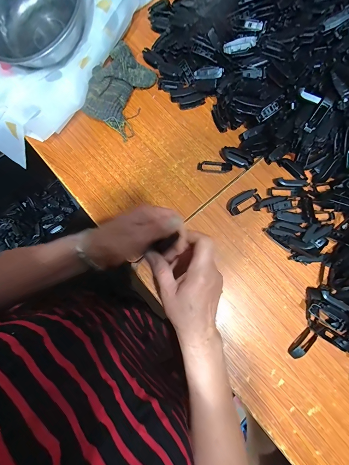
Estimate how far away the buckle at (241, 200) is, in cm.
38.5
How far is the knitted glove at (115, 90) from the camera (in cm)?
41.3
